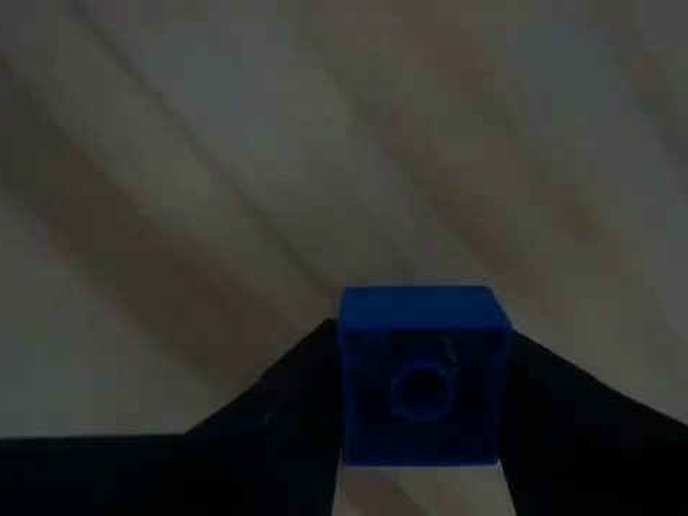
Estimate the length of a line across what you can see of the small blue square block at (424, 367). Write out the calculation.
True span: about 3.5 cm
Opposite edges: (424, 287), (424, 465)
Span in pixels = 465 - 287 = 178 px
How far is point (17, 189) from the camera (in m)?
0.12
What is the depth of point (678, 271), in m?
0.12
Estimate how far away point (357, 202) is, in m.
0.12
